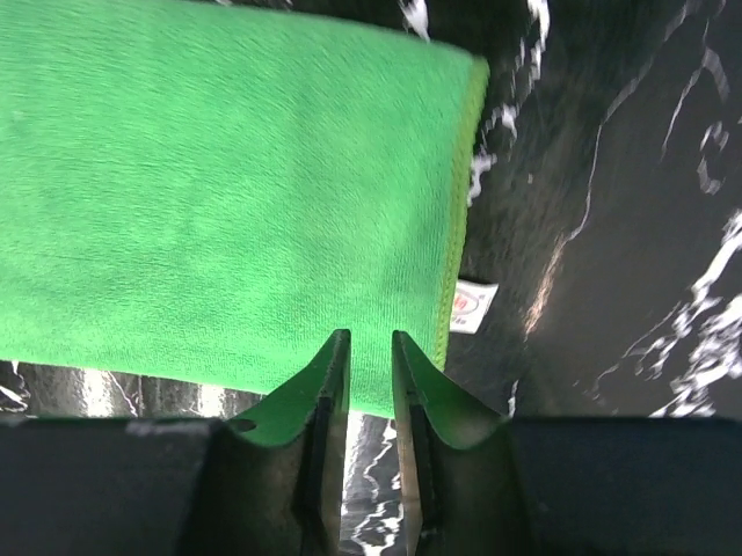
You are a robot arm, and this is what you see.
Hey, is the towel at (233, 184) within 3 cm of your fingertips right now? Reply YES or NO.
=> NO
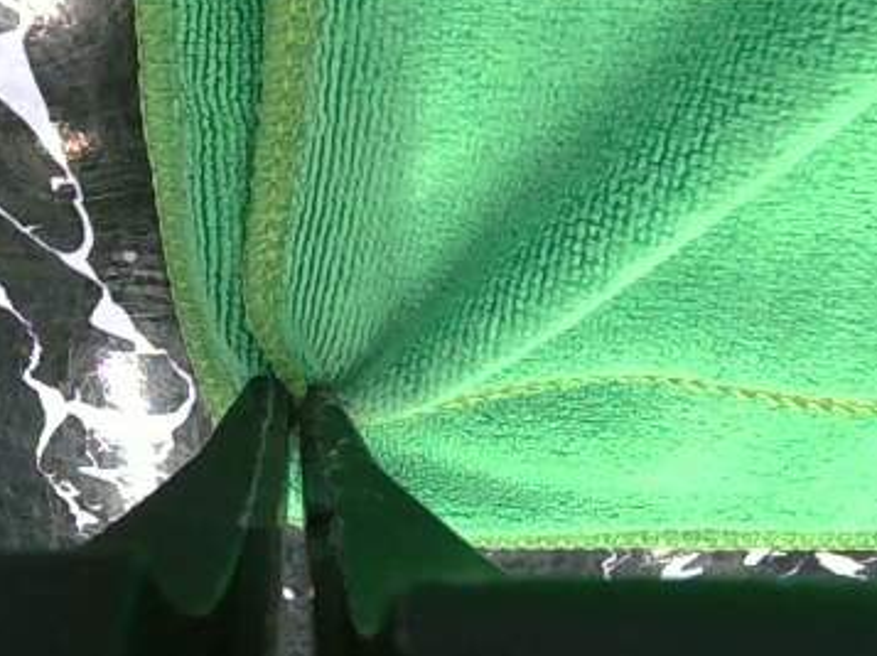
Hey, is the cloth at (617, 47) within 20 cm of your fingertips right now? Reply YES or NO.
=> YES
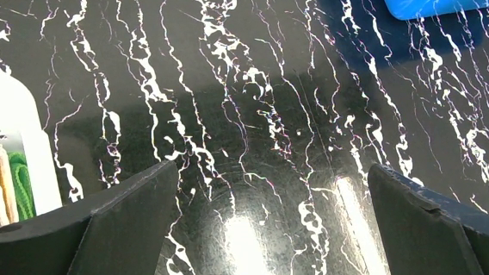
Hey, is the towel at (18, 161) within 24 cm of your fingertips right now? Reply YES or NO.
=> NO
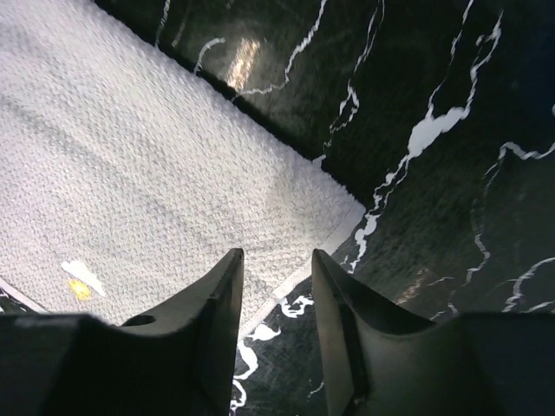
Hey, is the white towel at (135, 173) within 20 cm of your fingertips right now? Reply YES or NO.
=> YES
